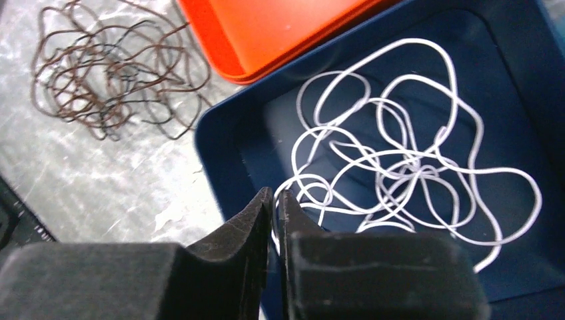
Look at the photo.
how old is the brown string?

can't tell from the photo

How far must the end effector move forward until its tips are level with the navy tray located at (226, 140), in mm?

67 mm

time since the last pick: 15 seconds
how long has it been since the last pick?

it's been 15 seconds since the last pick.

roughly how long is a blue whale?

a grown blue whale is usually around 25 metres long.

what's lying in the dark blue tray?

a tangled white cord

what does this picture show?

a black gripper over a dark blue tray holding a tangled white cord, with an orange tray and a tangle of brown string nearby on a speckled surface.

